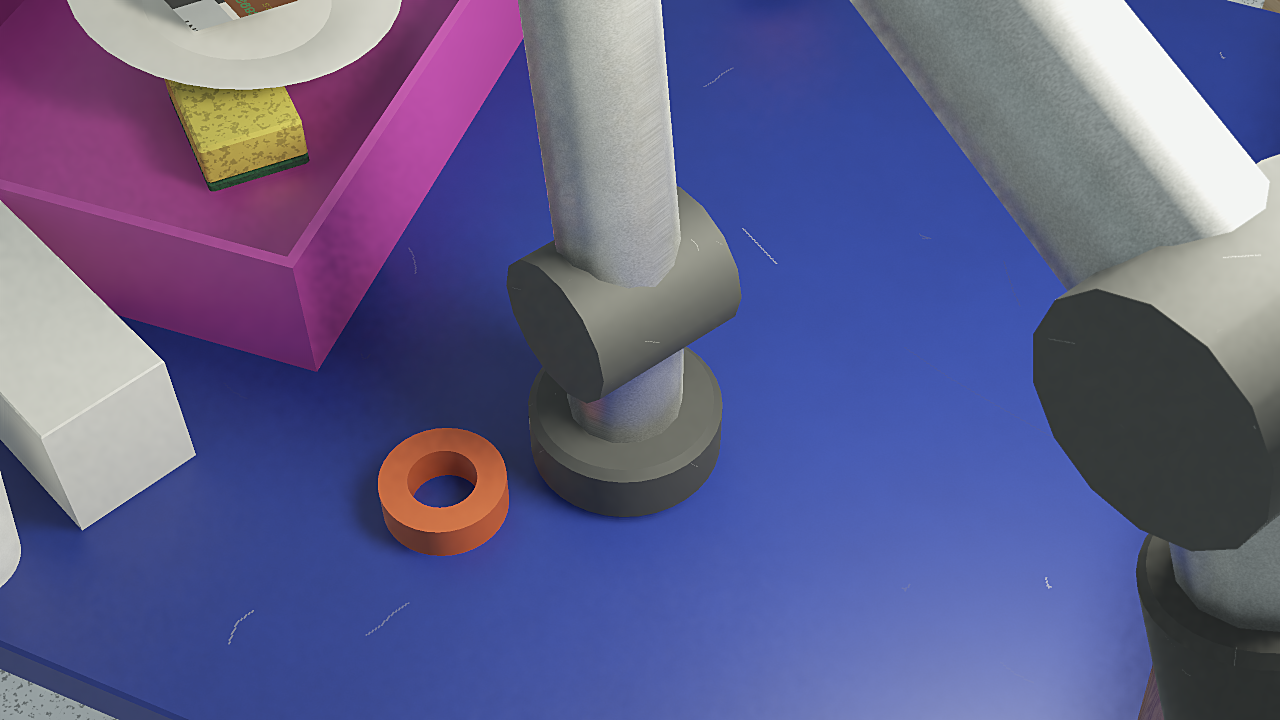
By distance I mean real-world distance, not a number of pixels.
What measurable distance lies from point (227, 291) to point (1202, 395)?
55.3cm

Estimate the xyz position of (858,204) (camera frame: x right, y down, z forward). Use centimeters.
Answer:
(11.7, -8.3, 91.6)

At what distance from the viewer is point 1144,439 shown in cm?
39.0

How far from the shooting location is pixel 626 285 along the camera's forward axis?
2.274 ft

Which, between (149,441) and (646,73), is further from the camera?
(149,441)

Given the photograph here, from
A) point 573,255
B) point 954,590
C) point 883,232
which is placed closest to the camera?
point 573,255

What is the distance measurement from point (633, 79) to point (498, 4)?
0.35m

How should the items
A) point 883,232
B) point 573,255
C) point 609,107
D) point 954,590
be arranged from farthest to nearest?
point 883,232 > point 954,590 > point 573,255 > point 609,107

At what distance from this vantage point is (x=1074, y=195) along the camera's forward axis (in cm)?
39.5

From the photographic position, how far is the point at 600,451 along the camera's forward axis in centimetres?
76.7

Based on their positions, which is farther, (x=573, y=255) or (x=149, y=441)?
(x=149, y=441)

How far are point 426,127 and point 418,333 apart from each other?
0.12 meters

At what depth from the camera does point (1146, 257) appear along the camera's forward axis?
0.38m

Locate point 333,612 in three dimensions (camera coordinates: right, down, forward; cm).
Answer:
(-13.5, 11.2, 75.5)

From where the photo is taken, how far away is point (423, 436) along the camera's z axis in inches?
31.22

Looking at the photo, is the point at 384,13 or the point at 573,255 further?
the point at 384,13

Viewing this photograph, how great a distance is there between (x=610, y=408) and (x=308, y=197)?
0.26 metres

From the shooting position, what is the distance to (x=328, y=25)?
0.96 meters

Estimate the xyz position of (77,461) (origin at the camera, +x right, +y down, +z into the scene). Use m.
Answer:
(-0.248, 0.045, 0.753)

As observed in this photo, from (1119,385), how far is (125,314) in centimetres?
60.4

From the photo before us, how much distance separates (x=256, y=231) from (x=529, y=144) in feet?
0.52

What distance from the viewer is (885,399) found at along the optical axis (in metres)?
0.83

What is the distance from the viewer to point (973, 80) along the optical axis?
0.41m
